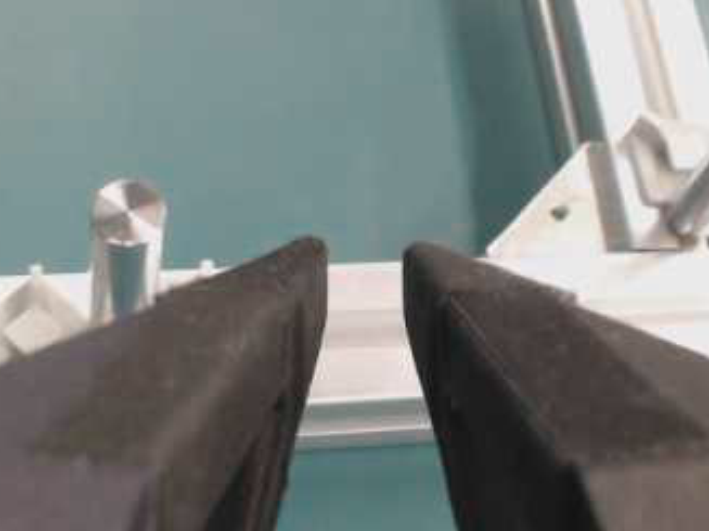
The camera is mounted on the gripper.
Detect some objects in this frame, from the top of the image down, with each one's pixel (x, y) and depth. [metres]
- silver metal bracket: [595, 204], 0.309 m
- silver metal rod: [129, 219], 0.222 m

